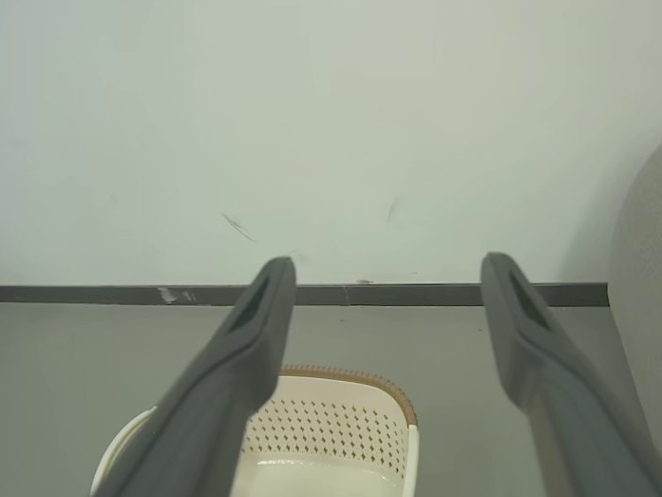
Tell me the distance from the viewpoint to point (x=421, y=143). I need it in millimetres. 593 millimetres.
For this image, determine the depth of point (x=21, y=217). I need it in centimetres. 89.2 centimetres.
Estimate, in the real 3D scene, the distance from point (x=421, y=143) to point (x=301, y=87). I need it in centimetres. 16.5 centimetres.
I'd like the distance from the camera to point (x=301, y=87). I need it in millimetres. 591 millimetres.
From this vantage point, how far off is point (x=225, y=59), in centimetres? 59.5 centimetres.
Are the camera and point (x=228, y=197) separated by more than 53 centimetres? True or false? True.
